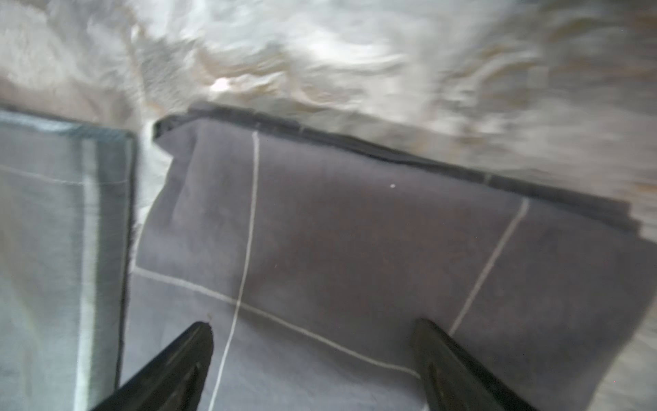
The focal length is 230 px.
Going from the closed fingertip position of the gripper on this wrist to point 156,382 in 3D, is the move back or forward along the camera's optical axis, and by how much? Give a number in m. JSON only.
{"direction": "back", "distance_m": 0.033}

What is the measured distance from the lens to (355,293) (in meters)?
0.10

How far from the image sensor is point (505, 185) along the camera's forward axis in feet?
0.29

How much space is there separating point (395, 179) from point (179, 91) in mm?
122

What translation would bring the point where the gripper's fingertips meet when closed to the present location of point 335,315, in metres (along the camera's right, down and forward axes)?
(0.007, -0.003, 0.011)

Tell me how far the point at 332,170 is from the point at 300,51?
0.05 m

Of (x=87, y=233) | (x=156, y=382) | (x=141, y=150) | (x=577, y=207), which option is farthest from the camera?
(x=141, y=150)

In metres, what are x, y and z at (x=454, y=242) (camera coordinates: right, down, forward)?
(0.055, 0.015, 0.093)

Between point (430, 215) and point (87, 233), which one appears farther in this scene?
point (87, 233)

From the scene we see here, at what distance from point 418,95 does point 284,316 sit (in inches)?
4.35

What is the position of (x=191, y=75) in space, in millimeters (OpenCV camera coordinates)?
(-68, -64, 123)

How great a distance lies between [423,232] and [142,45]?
6.93 inches

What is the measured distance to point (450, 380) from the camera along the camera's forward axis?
8.0cm

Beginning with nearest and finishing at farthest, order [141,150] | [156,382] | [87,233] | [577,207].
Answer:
1. [156,382]
2. [577,207]
3. [87,233]
4. [141,150]

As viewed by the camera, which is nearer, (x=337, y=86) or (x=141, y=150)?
(x=337, y=86)

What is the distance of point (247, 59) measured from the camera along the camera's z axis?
0.375 ft

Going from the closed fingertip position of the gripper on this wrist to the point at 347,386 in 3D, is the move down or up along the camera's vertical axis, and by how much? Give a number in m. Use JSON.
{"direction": "down", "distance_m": 0.029}

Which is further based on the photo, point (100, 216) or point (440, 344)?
point (100, 216)

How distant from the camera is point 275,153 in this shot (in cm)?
10.5

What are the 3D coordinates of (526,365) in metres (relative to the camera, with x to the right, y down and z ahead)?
(0.081, 0.059, 0.089)

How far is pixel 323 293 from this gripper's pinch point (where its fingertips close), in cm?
1.7

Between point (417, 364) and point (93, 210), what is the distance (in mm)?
167

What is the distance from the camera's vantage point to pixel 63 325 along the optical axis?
4.83 inches

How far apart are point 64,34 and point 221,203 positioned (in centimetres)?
15.5

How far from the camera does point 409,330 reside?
3.90 inches

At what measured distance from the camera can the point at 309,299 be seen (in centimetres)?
10.8

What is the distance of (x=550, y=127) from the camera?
0.277 ft
